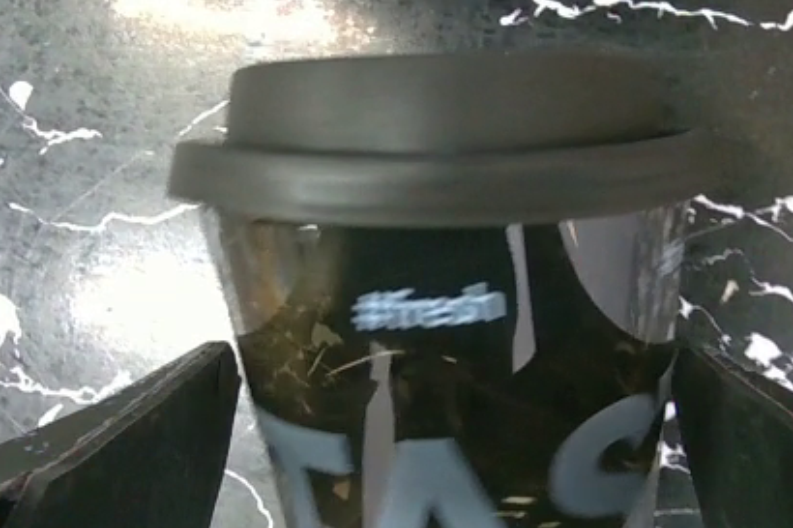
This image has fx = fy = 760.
Query: In OpenGL-style texture coordinates with v = 0 at the bottom of the image, which has the greater v, the cup or the round black coffee lid?
Result: The round black coffee lid
Query: If a waterline drawn on the image rose steadily from its bottom edge, which of the cup or the round black coffee lid would it reach last?
Result: The round black coffee lid
